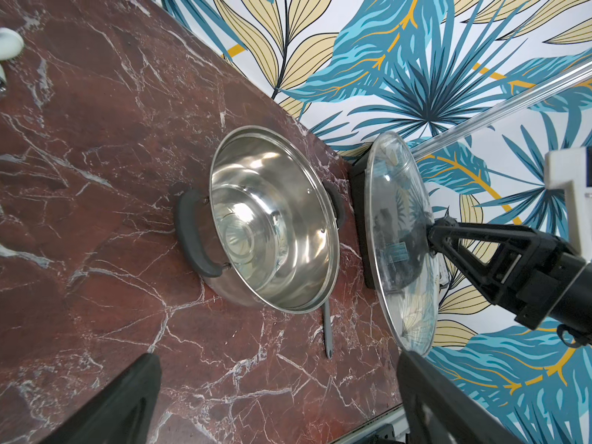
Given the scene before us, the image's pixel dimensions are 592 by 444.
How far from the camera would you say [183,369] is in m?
0.298

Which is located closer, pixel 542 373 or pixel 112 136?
pixel 112 136

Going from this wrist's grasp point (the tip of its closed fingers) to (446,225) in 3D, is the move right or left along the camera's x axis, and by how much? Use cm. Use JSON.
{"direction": "right", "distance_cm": 17.1}

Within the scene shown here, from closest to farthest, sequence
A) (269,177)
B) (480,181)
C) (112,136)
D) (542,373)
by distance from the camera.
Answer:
(112,136), (269,177), (542,373), (480,181)

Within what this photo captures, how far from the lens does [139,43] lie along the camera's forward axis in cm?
38.7

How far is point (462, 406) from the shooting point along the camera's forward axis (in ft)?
0.231

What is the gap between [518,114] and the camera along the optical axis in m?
0.791

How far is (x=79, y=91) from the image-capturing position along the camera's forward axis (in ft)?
0.975

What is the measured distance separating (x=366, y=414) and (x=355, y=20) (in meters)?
0.807

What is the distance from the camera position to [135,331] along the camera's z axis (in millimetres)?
271

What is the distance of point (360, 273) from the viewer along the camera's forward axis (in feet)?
2.426

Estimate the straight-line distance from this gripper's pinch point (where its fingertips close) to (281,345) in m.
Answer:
0.369

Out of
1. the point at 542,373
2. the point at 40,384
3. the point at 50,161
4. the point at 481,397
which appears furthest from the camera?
the point at 481,397

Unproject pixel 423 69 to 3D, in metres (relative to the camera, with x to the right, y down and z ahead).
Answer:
(0.332, -0.375, 0.679)

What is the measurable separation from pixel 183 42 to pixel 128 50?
0.426 ft

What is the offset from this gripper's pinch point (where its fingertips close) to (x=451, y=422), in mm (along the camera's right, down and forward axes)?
(49, 1, -24)

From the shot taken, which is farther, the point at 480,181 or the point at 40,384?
the point at 480,181

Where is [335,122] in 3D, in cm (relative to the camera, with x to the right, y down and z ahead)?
(12.0, -29.4, 79.5)

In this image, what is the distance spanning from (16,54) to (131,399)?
1.248ft

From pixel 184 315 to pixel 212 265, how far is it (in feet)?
0.432

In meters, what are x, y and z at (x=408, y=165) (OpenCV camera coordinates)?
(0.150, -0.071, 0.348)

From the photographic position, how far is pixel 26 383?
0.198 metres

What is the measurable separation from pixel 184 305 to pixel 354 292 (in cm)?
47.3

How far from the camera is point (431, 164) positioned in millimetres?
918

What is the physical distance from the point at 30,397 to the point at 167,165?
0.910 ft

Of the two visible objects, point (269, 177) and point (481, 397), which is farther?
point (481, 397)

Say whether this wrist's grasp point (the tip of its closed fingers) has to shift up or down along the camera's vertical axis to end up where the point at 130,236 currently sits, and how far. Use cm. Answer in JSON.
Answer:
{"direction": "up", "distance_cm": 3.3}
